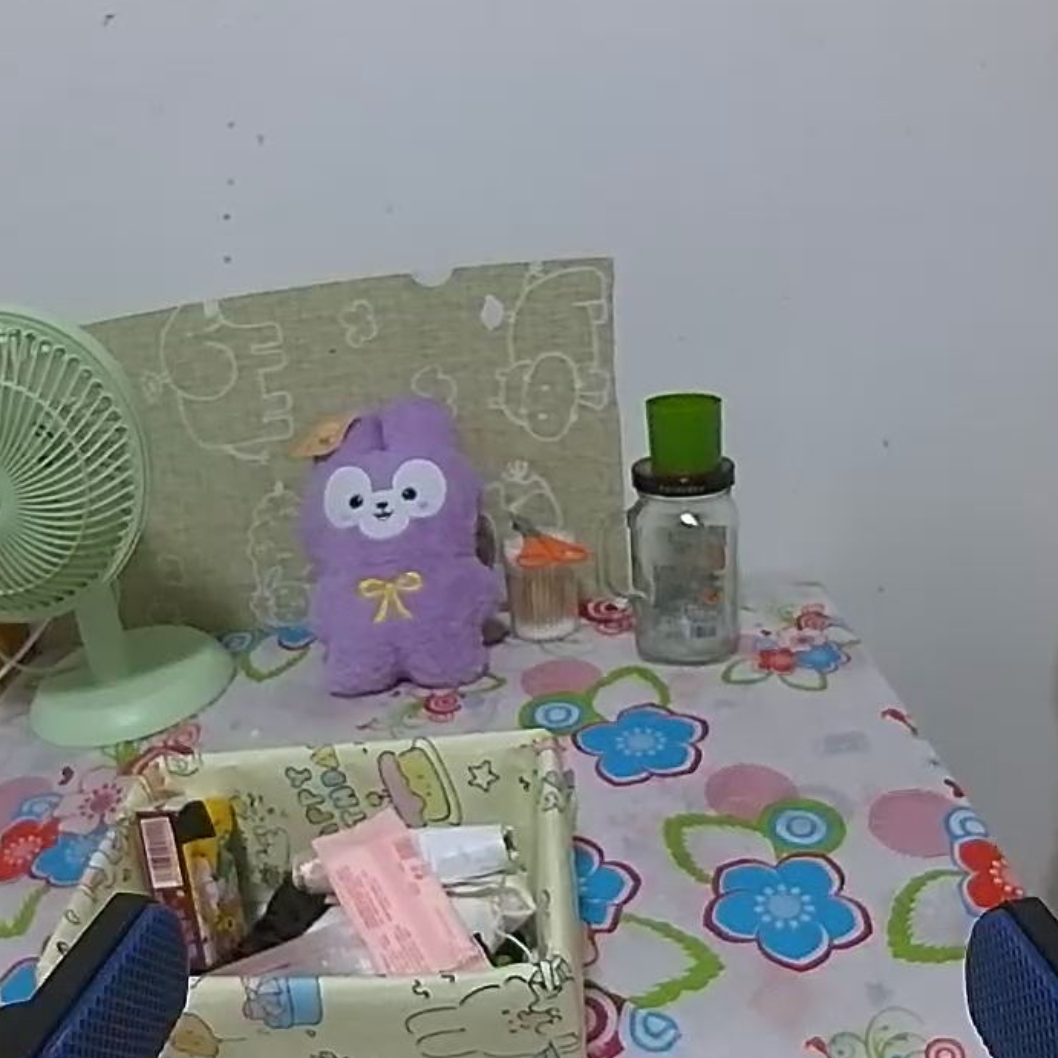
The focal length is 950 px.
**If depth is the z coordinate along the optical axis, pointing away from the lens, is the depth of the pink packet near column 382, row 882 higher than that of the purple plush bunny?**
no

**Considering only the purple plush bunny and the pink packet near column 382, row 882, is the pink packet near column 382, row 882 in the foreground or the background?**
the foreground

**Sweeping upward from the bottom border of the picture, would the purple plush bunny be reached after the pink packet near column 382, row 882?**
yes

